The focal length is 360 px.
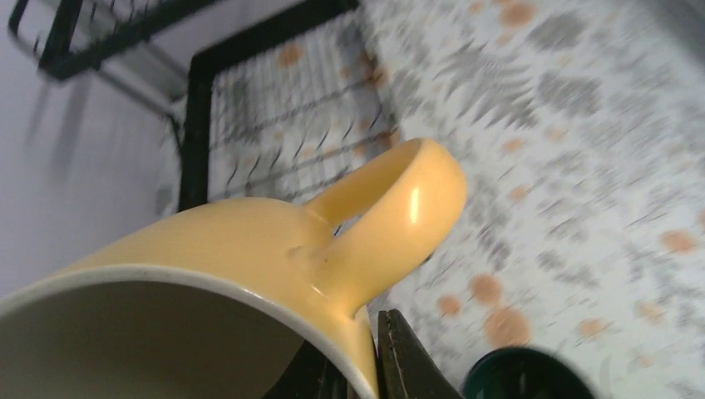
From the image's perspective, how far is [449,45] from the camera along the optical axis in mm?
478

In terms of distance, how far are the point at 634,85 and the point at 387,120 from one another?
0.267 m

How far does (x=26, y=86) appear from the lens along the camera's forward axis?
0.439 metres

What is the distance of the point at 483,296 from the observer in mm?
348

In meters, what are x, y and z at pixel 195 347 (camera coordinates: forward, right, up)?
(0.115, -0.051, -0.048)

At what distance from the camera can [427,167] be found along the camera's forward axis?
68 mm

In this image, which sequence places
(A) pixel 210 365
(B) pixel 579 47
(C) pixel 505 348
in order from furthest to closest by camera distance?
(B) pixel 579 47
(C) pixel 505 348
(A) pixel 210 365

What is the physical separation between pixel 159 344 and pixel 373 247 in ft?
0.271

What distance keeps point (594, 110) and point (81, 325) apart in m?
0.450

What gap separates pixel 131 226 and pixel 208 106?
0.215 m

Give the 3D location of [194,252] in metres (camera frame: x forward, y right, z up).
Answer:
(0.064, -0.028, -0.010)

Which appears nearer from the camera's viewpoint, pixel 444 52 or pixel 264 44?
pixel 444 52

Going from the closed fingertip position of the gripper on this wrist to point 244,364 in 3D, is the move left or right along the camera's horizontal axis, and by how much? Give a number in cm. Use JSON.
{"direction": "left", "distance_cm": 3.9}

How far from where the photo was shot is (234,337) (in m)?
0.119

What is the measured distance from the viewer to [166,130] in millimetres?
635

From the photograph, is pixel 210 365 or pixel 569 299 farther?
pixel 569 299

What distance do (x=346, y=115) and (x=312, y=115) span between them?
5.4cm

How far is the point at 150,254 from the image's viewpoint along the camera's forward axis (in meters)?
0.061

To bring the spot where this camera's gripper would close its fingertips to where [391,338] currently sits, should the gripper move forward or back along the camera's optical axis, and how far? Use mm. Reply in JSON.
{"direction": "back", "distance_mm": 23}

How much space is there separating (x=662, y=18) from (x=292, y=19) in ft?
1.522

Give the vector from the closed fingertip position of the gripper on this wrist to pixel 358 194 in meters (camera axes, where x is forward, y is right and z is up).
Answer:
(0.017, 0.000, 0.036)

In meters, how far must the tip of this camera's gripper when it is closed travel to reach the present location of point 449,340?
0.283

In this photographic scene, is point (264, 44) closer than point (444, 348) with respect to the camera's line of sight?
No

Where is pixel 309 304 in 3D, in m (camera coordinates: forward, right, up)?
(0.062, -0.008, -0.018)

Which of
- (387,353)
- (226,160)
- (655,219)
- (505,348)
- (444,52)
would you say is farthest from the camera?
(226,160)

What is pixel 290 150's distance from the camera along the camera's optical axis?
0.505m

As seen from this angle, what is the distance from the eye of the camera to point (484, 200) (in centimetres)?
38.3
